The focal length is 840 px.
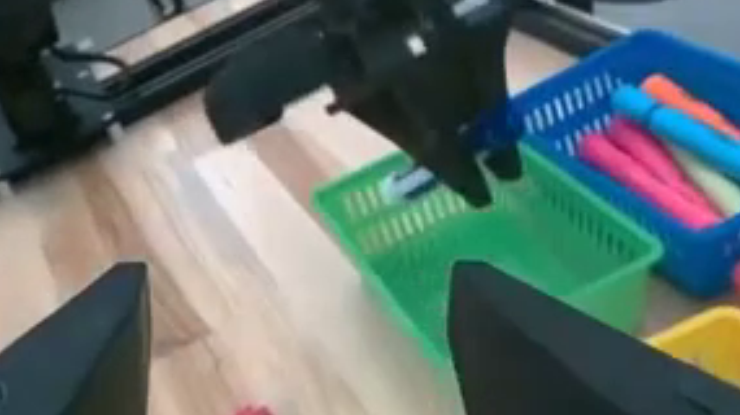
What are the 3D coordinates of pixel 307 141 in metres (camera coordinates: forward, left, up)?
(0.626, 0.047, 0.049)

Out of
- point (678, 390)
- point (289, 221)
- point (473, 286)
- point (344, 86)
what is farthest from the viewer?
point (289, 221)

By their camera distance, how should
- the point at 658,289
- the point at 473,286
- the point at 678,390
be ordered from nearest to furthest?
the point at 678,390
the point at 473,286
the point at 658,289

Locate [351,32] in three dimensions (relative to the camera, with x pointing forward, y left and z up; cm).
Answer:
(33.1, 0.8, 6.9)

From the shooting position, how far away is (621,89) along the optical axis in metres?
0.52

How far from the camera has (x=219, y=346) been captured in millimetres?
482

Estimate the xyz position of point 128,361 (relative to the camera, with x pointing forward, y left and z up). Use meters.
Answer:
(0.087, 0.025, -0.016)

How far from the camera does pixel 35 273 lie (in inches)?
22.84

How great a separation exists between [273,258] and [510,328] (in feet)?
1.47

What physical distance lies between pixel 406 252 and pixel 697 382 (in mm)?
423

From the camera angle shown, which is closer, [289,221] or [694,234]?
[694,234]

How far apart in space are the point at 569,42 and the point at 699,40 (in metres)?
1.70

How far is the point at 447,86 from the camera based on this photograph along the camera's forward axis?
1.132 ft

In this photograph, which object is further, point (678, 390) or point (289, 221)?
point (289, 221)

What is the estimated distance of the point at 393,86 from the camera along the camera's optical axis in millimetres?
340

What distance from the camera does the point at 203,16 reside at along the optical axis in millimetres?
839

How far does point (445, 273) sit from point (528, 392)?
398mm

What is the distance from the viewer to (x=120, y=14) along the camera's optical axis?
2.94m

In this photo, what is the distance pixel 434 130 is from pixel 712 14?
2.11 m

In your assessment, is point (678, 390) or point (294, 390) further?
point (294, 390)

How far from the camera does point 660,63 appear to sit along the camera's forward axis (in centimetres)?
51.9

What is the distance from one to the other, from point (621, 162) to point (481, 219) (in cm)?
8.2

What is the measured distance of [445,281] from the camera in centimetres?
48.1
